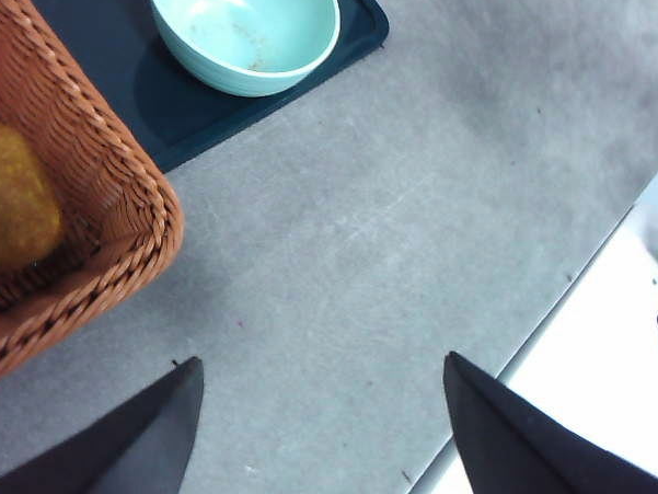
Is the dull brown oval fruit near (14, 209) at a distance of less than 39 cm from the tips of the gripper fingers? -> yes
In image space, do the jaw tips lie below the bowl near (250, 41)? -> Yes.
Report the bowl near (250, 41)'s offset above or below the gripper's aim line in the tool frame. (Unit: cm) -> The up/down move of the end effector in its own frame that lines it up with the bowl near (250, 41) is 8.6 cm up.
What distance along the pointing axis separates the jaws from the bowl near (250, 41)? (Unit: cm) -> Around 28.5 cm forward.
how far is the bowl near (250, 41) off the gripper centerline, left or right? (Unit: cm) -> Roughly 5.6 cm left.
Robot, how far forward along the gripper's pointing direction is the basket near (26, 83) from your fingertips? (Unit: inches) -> 6.5 in more.
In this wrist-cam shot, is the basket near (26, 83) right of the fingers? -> no
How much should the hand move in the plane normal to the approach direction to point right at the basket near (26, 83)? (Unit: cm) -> It's 15.5 cm left and 6.1 cm up in the gripper's frame.
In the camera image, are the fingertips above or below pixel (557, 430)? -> In the camera image, the fingertips are above pixel (557, 430).
